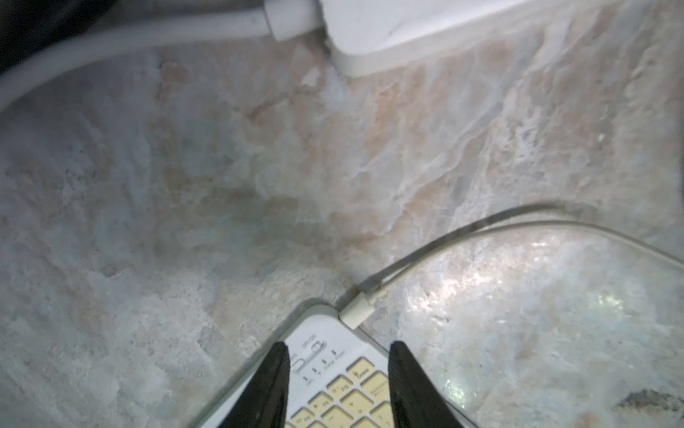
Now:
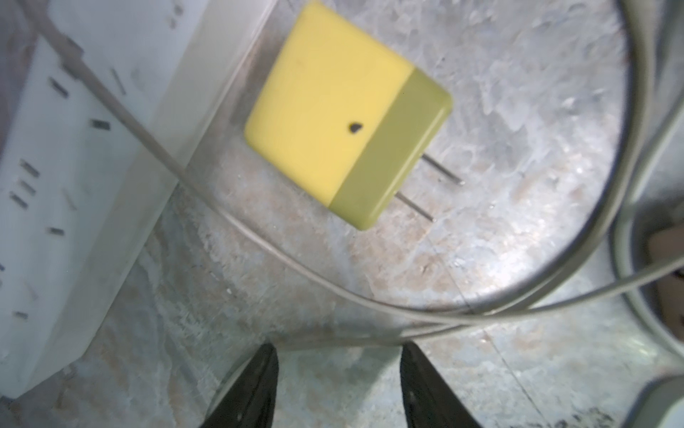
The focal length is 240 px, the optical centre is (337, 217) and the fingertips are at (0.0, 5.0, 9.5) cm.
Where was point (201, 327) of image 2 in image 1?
[531, 151]
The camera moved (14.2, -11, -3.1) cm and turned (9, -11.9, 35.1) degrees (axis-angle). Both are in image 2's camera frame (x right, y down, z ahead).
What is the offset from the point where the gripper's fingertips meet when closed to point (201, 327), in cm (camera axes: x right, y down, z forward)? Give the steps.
Same point in image 1: (531, 151)
Lens distortion: small
Without the rotation = (531, 151) rotated by (-9, 11.9, -35.1) degrees = (531, 55)
Disparity in x = 531 − 201 = 330 px
Pixels from centre = 531 − 337 = 194 px
Depth = (focal length × move right − pixels from centre × move ahead) ÷ disparity = (240 × 14.2 − 194 × (-3.1)) ÷ 330 = (3408 − (-601.4)) ÷ 330 = 4009.4 ÷ 330 = 12.1 cm
Right of the camera ≈ -6.8 cm
Down from the camera ≈ 5.2 cm
From the fingertips = (right, down, depth) − fingertips = (-6.8, 5.2, 12.1) − (0.0, 5.0, 9.5) = (-6.8, 0.2, 2.6) cm
Between the fingers? no
